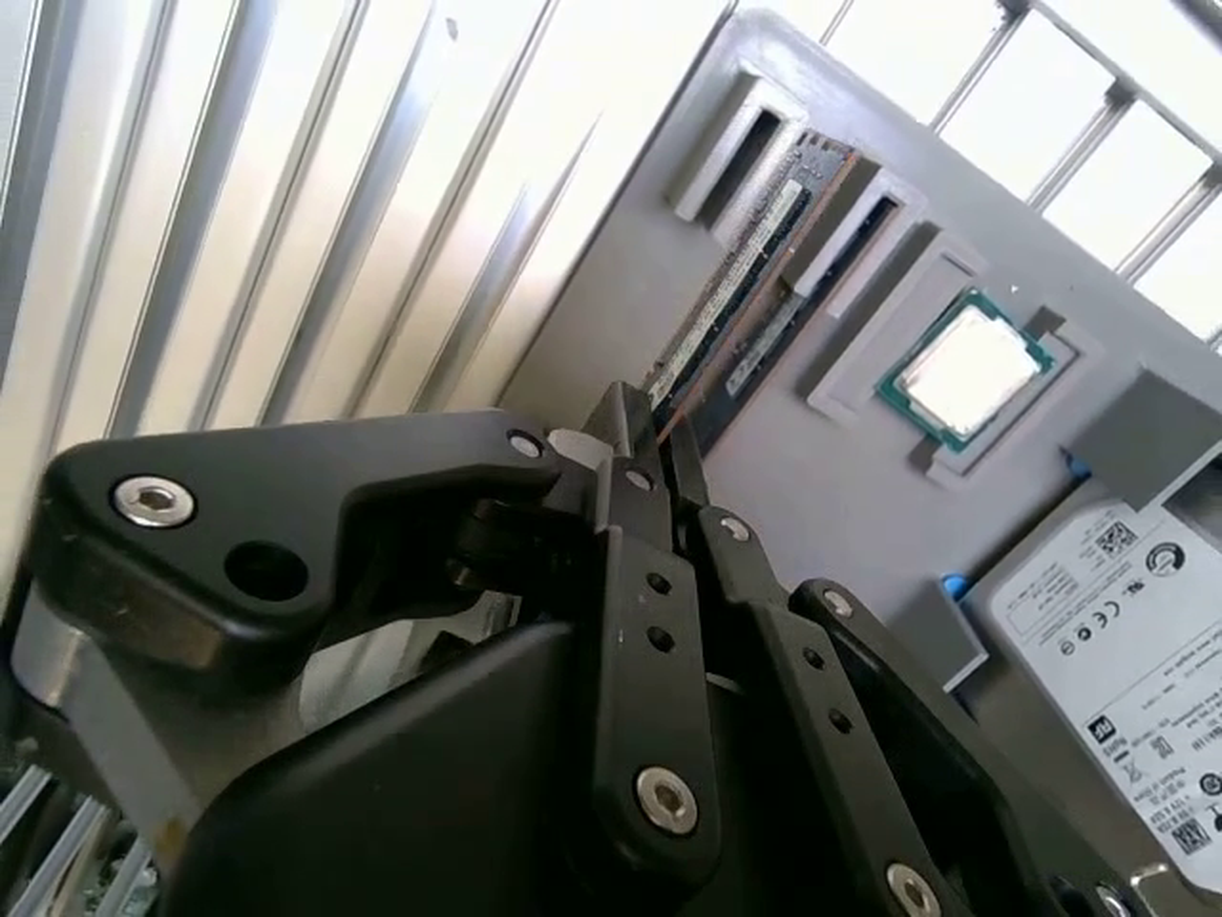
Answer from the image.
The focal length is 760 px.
> For my lab report, what is the width of the processor chip at 974,362? [centimeters]
The processor chip at 974,362: about 3.6 centimeters.
> Looking at this photo, what's the depth of the processor chip at 974,362? [centimeters]
I'd say 21.0 centimeters.
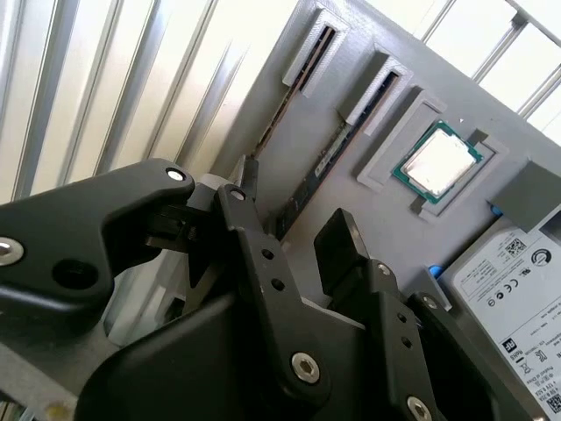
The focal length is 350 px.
> Looking at this photo, what's the depth of the processor chip at 441,157? [centimeters]
I'd say 19.0 centimeters.
